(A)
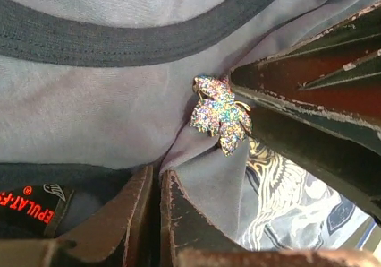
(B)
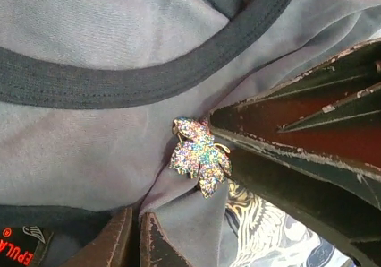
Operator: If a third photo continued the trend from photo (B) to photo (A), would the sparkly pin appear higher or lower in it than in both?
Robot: higher
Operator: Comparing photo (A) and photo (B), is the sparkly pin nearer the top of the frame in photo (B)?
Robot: no
